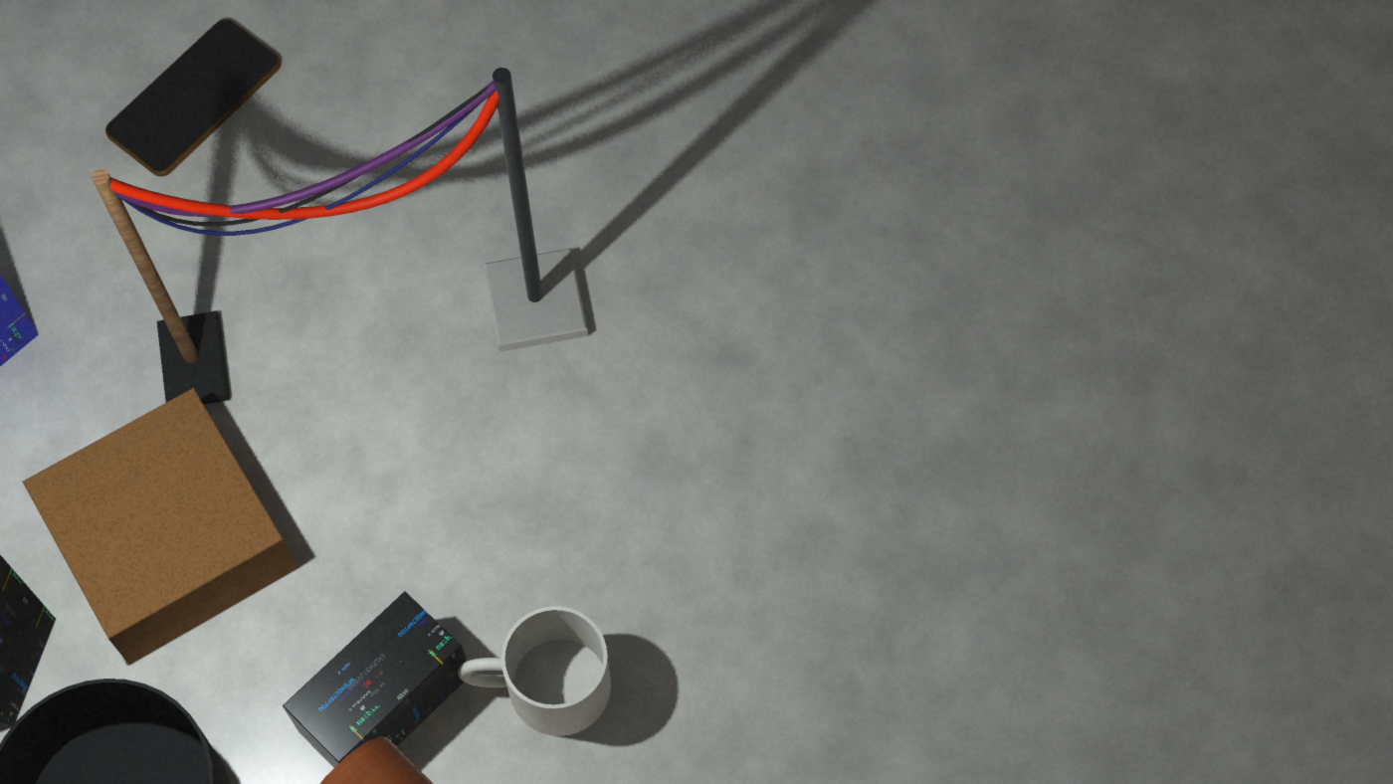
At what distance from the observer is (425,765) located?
5.701 ft

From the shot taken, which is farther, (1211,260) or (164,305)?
(1211,260)

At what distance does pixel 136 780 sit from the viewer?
1.729m

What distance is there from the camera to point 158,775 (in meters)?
1.730

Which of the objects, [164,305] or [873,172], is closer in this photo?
[164,305]

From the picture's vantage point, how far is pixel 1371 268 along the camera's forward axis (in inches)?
75.39

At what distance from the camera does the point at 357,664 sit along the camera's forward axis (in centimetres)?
168.7

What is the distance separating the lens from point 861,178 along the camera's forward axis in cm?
195.0

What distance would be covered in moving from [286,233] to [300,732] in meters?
0.456

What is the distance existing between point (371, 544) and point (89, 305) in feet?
1.108

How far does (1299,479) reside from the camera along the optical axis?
1836 mm

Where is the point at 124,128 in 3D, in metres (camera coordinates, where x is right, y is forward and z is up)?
(-0.510, 1.961, 0.235)

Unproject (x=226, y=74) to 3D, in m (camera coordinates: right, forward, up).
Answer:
(-0.425, 1.984, 0.287)

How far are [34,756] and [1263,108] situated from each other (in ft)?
3.902

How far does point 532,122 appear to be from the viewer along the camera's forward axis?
1973 millimetres

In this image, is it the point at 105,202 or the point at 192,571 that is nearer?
the point at 105,202

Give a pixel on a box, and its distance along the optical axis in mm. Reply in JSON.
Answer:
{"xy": [159, 526], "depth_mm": 1742}

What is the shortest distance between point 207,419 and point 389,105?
36.5 cm
